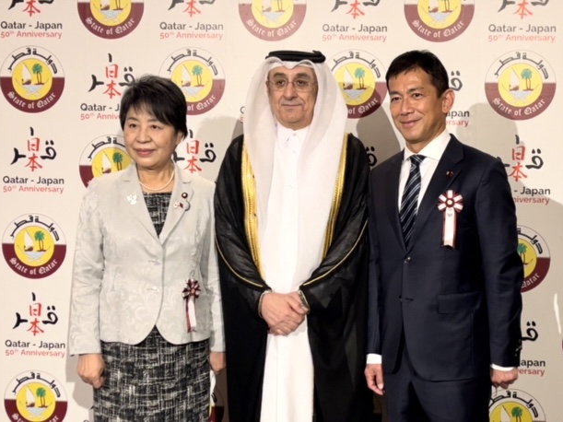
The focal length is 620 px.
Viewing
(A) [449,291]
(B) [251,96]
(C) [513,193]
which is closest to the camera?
(A) [449,291]

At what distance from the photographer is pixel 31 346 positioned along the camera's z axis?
3.26 meters

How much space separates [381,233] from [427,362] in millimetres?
486

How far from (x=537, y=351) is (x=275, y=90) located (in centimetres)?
184

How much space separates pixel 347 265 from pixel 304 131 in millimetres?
592

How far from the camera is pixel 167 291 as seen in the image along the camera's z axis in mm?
2223

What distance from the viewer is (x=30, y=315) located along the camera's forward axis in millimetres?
3250

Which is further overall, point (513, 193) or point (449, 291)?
point (513, 193)

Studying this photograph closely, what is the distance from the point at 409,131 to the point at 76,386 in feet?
7.28

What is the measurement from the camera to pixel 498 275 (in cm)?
204

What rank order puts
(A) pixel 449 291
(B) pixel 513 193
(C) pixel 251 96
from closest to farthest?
(A) pixel 449 291 < (C) pixel 251 96 < (B) pixel 513 193

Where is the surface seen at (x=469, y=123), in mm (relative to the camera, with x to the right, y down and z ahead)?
(936, -433, 3066)

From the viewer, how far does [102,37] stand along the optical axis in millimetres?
3176

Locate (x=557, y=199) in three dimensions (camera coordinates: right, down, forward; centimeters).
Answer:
(136, -6, 303)

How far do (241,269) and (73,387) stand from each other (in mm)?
1480

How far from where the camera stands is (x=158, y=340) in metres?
2.21

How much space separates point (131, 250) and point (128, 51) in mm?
1380

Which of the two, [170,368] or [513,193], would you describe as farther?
[513,193]

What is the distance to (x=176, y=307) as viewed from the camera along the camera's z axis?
2.23m

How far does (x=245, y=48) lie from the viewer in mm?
3127

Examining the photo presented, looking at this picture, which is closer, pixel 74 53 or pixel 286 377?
pixel 286 377

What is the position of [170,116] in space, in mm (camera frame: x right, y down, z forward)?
(-399, -341, 2230)

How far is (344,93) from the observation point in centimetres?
314
